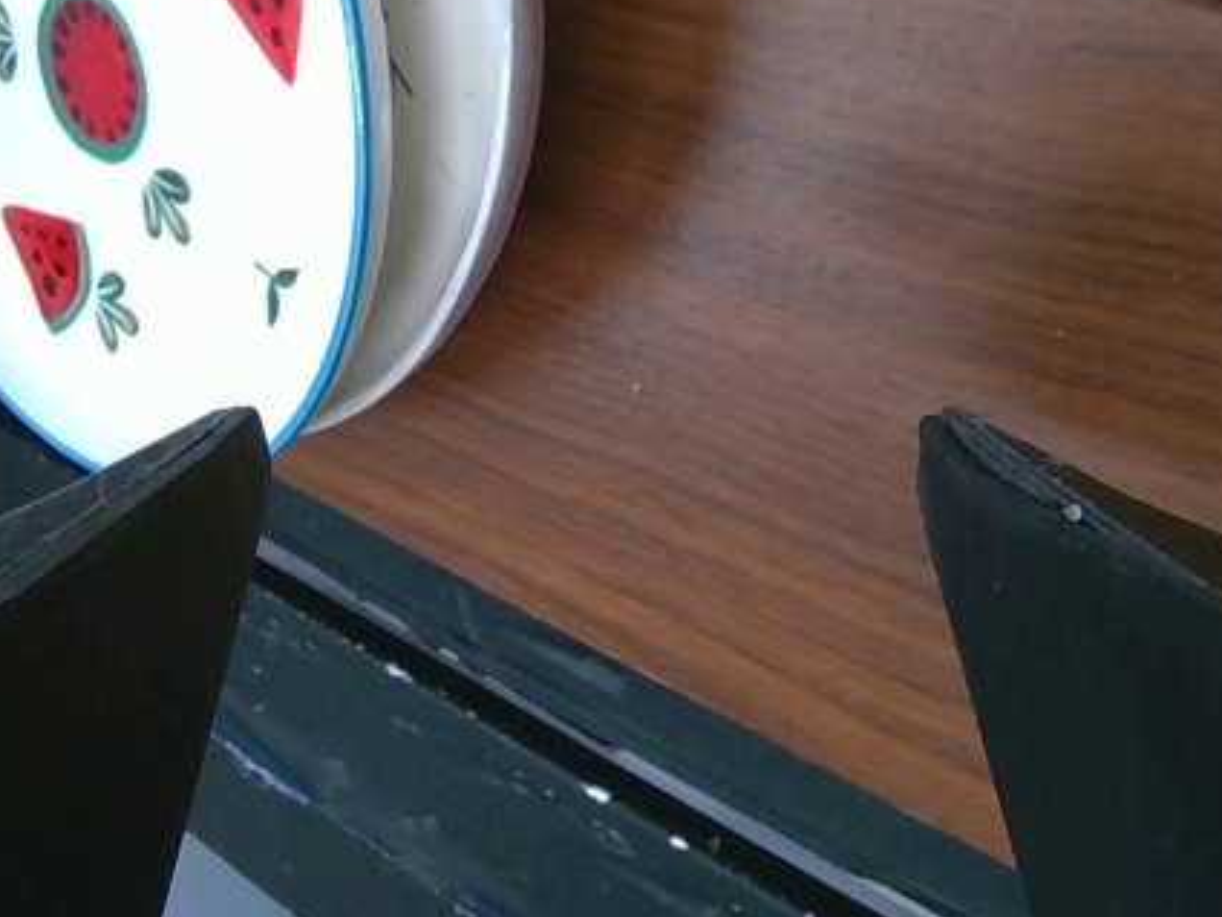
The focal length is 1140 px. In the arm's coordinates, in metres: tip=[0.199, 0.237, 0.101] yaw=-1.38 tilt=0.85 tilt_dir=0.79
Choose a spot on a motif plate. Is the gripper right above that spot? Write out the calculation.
Motif plate: at (87, 18)
Going straight down, the gripper lands at: (833, 306)
Offset right in the image ≈ -0.156 m
Offset up in the image ≈ 0.057 m
Image right, in the arm's axes = (cos(yaw), sin(yaw)) = (cos(-1.38), sin(-1.38)) = (0.190, -0.982)
Image up, in the arm's axes = (-sin(yaw), cos(yaw)) = (0.982, 0.190)
Move = offset right · image right + offset up · image up = -0.156 · (0.190, -0.982) + 0.057 · (0.982, 0.190) = (0.026, 0.164) m
New position = tip + move = (0.199, 0.237) + (0.026, 0.164) = (0.225, 0.401) m
Distance to move = √(0.026² + 0.164²) = 0.166 m
Lined up (within 0.02 m)? 0.166 ≥ 0.02, so no
